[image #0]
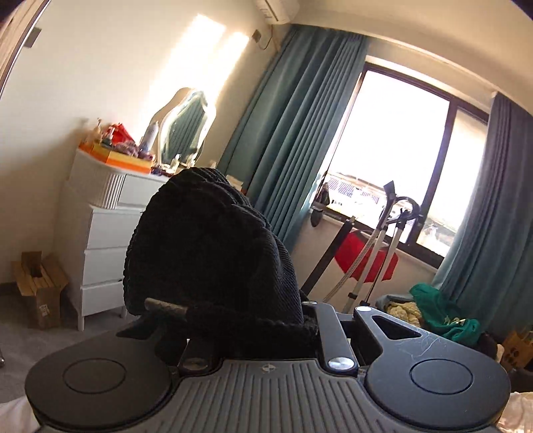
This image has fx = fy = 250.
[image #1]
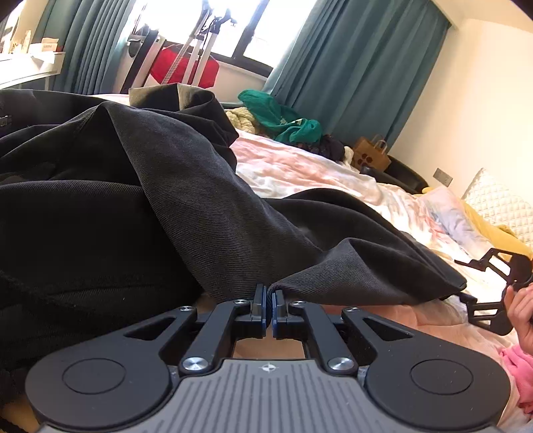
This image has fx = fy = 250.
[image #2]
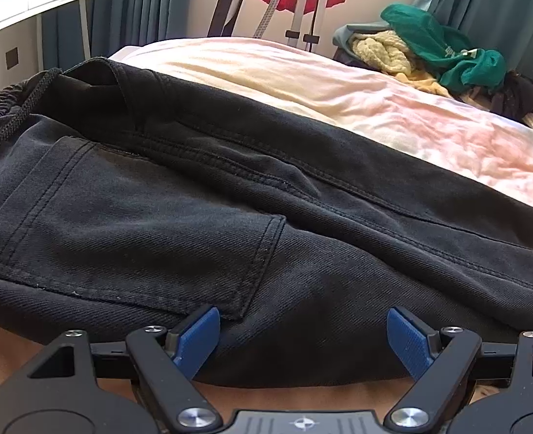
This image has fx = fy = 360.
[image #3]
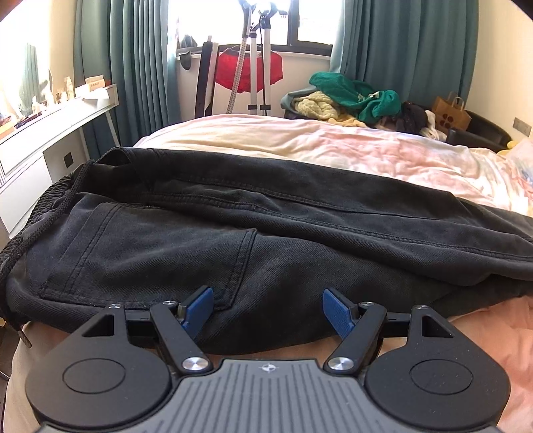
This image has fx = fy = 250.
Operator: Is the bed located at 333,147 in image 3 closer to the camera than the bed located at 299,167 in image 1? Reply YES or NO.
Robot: YES
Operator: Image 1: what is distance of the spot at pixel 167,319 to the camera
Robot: about 0.3 ft
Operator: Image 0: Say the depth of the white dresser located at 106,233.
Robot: about 2.8 ft
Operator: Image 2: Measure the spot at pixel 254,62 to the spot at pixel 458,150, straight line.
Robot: about 1.1 ft
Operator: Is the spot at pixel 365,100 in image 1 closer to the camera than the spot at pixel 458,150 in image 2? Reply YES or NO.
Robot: NO
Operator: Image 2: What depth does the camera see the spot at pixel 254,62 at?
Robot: about 1.7 ft
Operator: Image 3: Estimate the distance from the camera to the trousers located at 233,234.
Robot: about 0.7 ft
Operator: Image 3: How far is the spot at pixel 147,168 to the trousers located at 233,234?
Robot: about 0.5 ft
